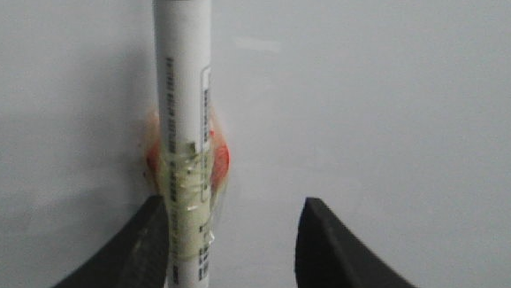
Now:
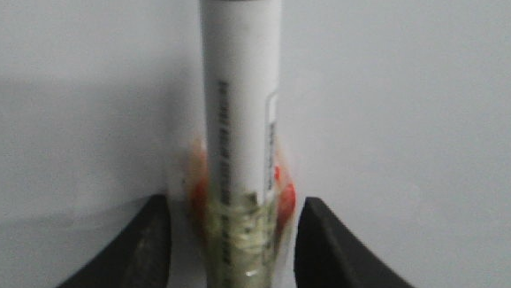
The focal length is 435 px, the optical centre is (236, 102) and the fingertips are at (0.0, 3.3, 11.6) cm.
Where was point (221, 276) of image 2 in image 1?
[170, 213]
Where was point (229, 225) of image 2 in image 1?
[175, 169]
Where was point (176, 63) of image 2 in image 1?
[134, 49]
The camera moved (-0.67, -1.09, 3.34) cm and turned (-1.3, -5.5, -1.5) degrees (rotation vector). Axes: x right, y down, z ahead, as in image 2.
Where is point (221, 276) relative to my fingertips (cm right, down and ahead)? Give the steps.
Same point in image 1: (170, 213)
Lens distortion: small
With the camera's turn undone = (170, 213) rotated by (1.3, 5.5, 1.5) degrees = (210, 200)
Parallax in y = 200 - 276 = -76 px
Pixels from centre = 200 - 102 = 98 px
Depth = (focal length * move down - pixels from centre * move ahead) / parallax = (435 * (-1.09) - 98 * 3.34) / (-76) = (-474.15 - 327.32) / (-76) = -801.47 / (-76) = 10.5 cm
Right of the camera = (x - centre x) * depth / focal length = (221 - 236) * 10.5 / 435 = -0.4 cm
Down from the camera = (y - centre y) * depth / focal length = (276 - 102) * 10.5 / 435 = 4.2 cm
Offset = (right, down, depth) - fingertips = (-0.4, 4.2, 10.5) - (0.0, 3.3, 11.6) = (-0.4, 0.9, -1.1) cm
Would closing now pinch that exact spot? yes
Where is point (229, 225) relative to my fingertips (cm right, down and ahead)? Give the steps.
Same point in image 1: (175, 169)
Lens distortion: small
With the camera's turn undone = (175, 169) rotated by (1.3, 5.5, 1.5) degrees = (216, 157)
Parallax in y = 157 - 225 = -68 px
Pixels from centre = 157 - 102 = 55 px
Depth = (focal length * move down - pixels from centre * move ahead) / parallax = (435 * (-1.09) - 55 * 3.34) / (-68) = (-474.15 - 183.7) / (-68) = -657.85 / (-68) = 9.7 cm
Right of the camera = (x - centre x) * depth / focal length = (229 - 236) * 9.7 / 435 = -0.2 cm
Down from the camera = (y - centre y) * depth / focal length = (225 - 102) * 9.7 / 435 = 2.7 cm
Offset = (right, down, depth) - fingertips = (-0.2, 2.7, 9.7) - (0.0, 3.3, 11.6) = (-0.2, -0.6, -1.9) cm
Would closing now pinch that exact spot? maybe
